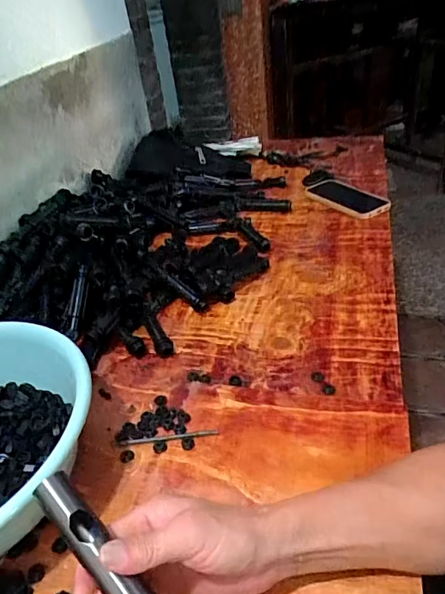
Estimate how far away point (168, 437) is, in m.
0.49
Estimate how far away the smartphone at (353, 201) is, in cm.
88.9
